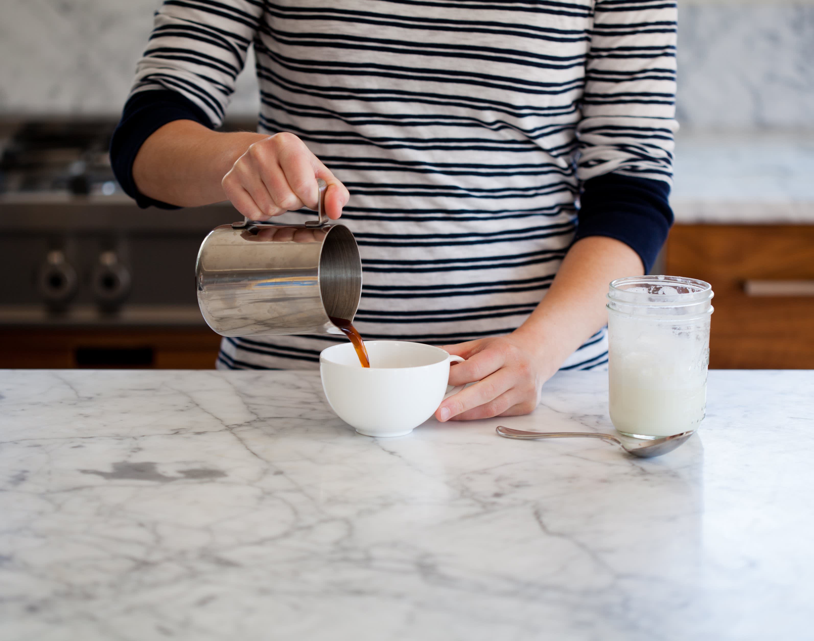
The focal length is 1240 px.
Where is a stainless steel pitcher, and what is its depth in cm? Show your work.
Pixel: (278, 277)
Opposite edges: (197, 286), (360, 267)
Span in pixels = sqrt((360 - 197)**2 + (286 - 267)**2) = 164 px
Actual span ~ 12.8 cm
Depth = focal length * actual span / span in pixels = 1240 * 12.8 / 164 = 96.8 cm
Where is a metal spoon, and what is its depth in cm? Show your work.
Pixel: (631, 448)
Opposite edges: (495, 430), (685, 440)
Span in pixels = sqrt((685 - 495)**2 + (440 - 430)**2) = 190 px
Actual span ~ 14.3 cm
Depth = focal length * actual span / span in pixels = 1240 * 14.3 / 190 = 93.3 cm
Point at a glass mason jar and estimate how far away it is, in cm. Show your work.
Pixel: (658, 354)
Opposite edges: (654, 437), (661, 276)
Span in pixels = sqrt((661 - 654)**2 + (437 - 276)**2) = 161 px
Actual span ~ 12.4 cm
Depth = focal length * actual span / span in pixels = 1240 * 12.4 / 161 = 95.5 cm
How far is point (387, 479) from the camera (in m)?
0.897
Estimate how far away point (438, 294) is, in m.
1.251
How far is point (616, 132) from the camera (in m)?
1.236
